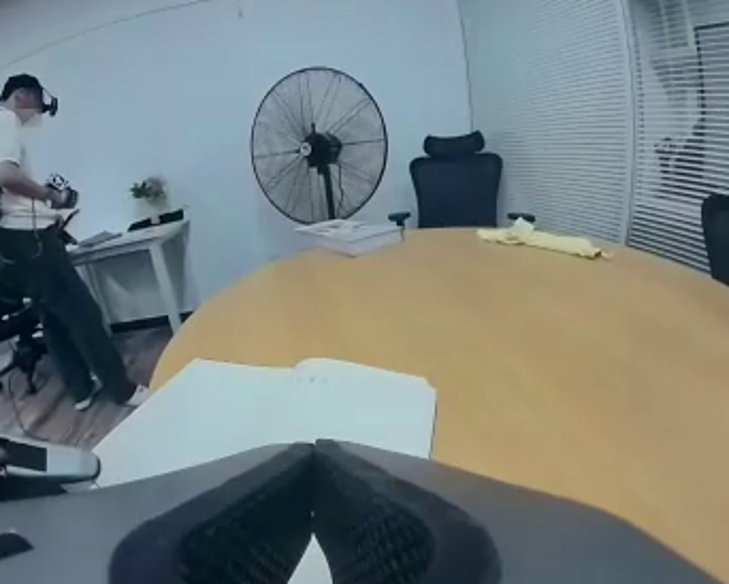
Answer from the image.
- I want to know how far the notebook @ <282, 410> is from the camera. (in centimeters)
- It's about 27.4 centimeters away.
- The spot at pixel <371, 318> to the spot at pixel <501, 131>, how far (centimeters)?
- approx 168.5 centimeters
